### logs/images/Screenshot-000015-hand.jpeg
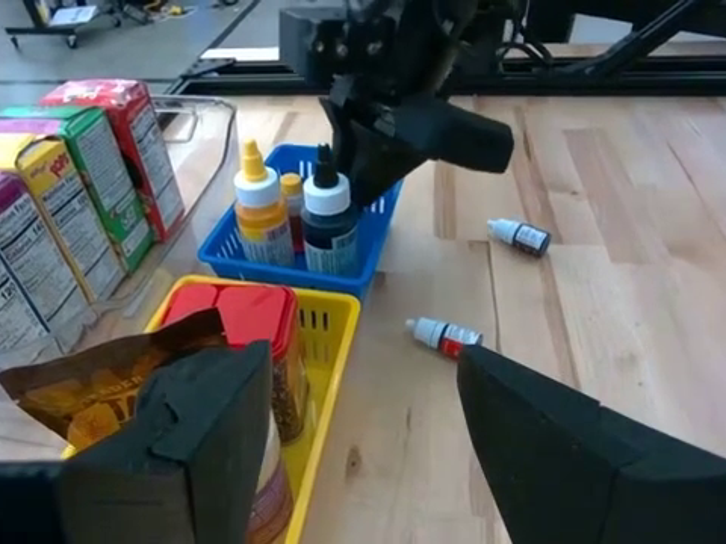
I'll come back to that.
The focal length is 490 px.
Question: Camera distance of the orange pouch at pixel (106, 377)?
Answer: 178 millimetres

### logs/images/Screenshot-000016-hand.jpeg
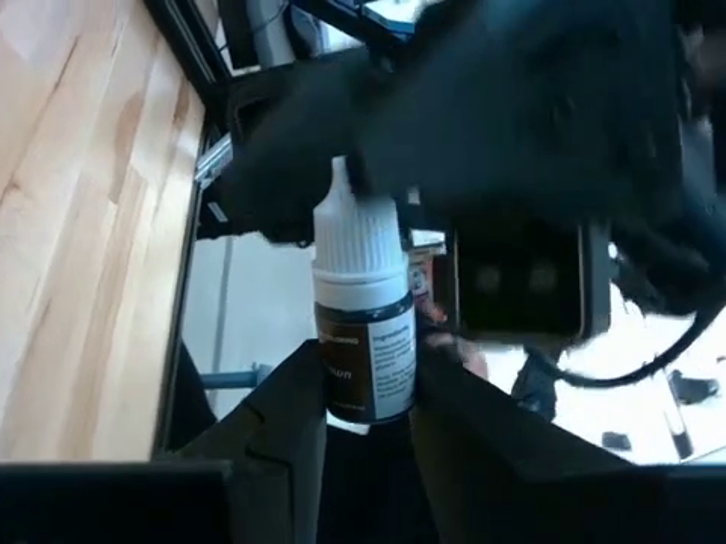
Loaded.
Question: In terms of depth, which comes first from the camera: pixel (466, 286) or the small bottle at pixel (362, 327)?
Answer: the small bottle at pixel (362, 327)

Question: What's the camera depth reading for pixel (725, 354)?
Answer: 2840 millimetres

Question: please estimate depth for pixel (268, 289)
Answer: 2907 millimetres

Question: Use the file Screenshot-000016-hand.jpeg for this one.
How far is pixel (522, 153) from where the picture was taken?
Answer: 100 millimetres

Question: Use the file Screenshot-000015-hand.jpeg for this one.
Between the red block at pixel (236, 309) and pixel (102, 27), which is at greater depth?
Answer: pixel (102, 27)

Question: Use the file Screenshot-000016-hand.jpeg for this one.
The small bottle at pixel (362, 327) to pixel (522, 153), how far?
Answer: 48 millimetres

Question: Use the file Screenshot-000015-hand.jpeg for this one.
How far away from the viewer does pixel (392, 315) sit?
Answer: 344 millimetres

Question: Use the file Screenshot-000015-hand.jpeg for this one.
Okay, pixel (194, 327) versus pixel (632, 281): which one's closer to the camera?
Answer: pixel (194, 327)

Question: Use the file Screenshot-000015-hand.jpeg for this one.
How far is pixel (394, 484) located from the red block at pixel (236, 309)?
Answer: 123 millimetres

